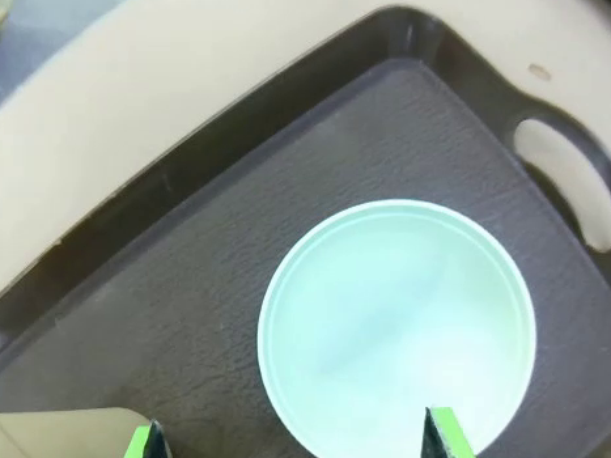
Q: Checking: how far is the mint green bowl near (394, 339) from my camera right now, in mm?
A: 223 mm from the camera.
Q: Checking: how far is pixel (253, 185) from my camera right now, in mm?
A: 263 mm from the camera.
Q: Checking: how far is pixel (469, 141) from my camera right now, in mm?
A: 256 mm from the camera.
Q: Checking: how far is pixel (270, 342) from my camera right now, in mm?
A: 184 mm from the camera.
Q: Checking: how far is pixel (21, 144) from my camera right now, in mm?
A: 298 mm from the camera.
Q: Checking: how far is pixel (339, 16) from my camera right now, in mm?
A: 292 mm from the camera.
